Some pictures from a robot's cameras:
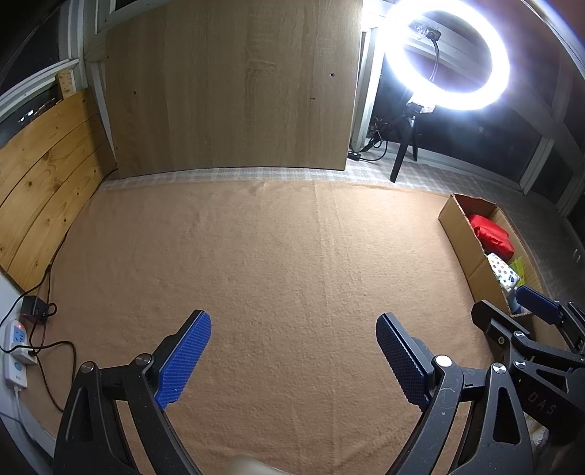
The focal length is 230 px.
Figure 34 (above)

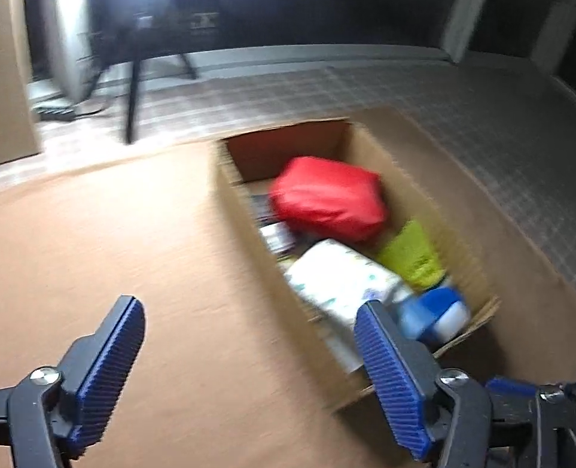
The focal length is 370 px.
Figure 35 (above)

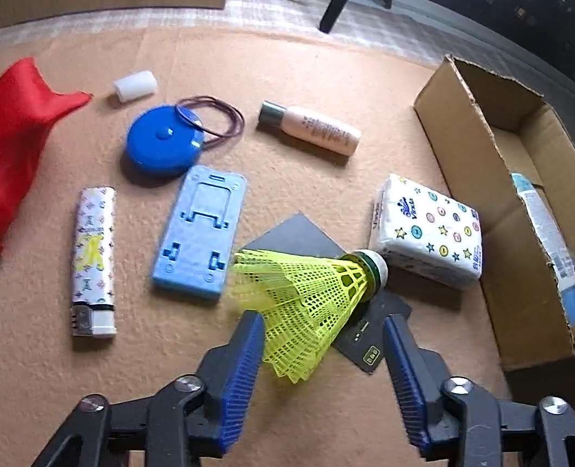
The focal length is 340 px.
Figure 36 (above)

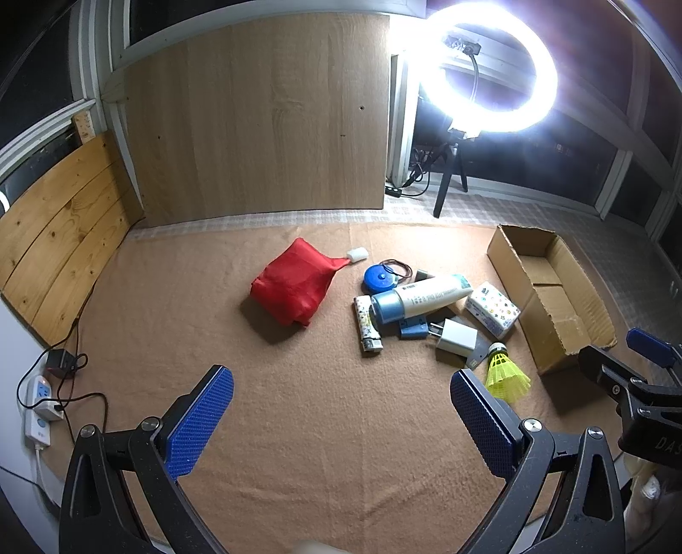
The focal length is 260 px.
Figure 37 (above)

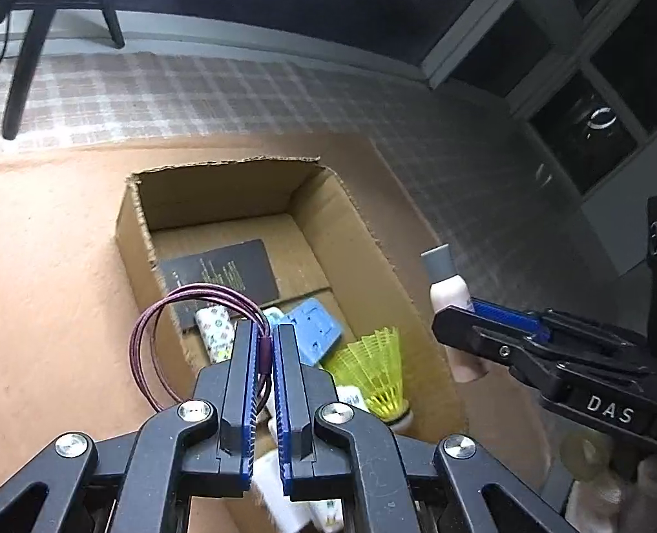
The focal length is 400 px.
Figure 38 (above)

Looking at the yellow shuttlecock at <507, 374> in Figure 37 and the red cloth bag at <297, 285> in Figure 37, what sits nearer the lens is the yellow shuttlecock.
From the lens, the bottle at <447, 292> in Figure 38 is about 19.0 cm away.
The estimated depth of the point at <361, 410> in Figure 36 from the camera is 15.8 cm.
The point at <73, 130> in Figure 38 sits 27.0 cm from the camera.
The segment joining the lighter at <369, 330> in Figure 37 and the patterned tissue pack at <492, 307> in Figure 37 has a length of 17.5 cm.
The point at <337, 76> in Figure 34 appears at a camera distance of 33.0 cm.
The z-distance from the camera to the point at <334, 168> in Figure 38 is 44.0 cm.
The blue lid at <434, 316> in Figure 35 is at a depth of 28.4 cm.
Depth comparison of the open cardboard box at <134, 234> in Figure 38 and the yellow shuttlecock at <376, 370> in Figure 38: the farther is the yellow shuttlecock.
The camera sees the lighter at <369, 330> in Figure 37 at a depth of 32.0 cm.
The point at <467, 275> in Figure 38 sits 50.1 cm from the camera.
